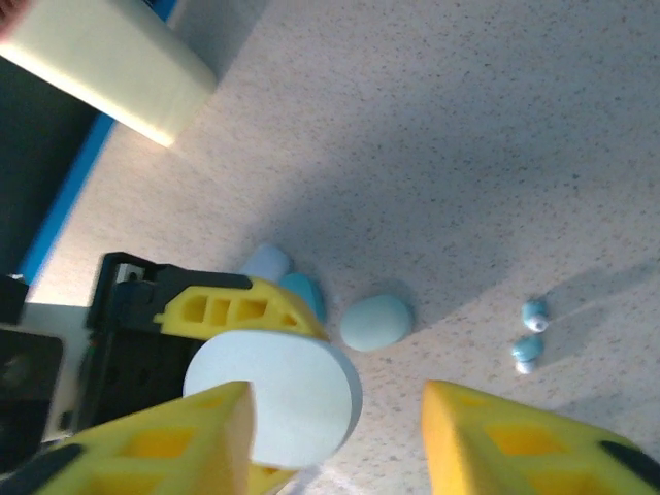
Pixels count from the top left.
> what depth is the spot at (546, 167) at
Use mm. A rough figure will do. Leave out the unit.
321
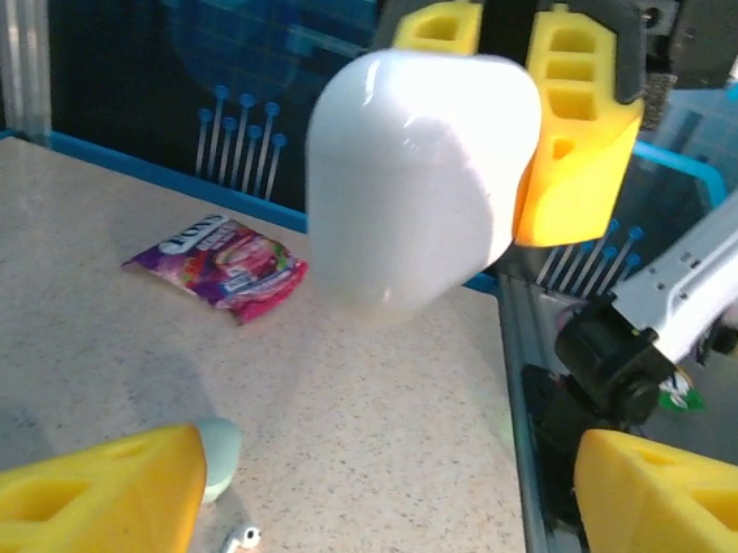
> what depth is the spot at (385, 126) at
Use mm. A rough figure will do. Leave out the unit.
67
